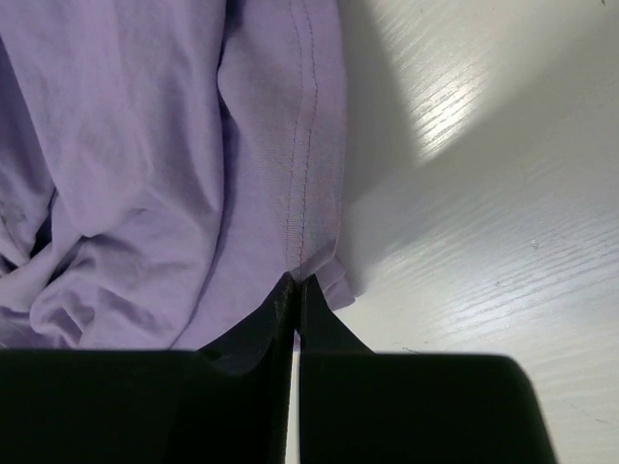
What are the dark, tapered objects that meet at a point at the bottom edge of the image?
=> Gripper fingers
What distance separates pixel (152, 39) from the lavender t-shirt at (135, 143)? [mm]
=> approx. 54 millimeters
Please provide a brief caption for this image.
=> Robot gripper at the edge of purple fabric
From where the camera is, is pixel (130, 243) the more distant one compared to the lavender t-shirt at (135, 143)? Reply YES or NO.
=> YES
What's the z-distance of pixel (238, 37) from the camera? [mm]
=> approx. 172 millimeters
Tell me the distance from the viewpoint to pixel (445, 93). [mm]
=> approx. 141 millimeters
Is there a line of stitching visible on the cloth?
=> Yes, stitching is visible along the edge of the cloth.
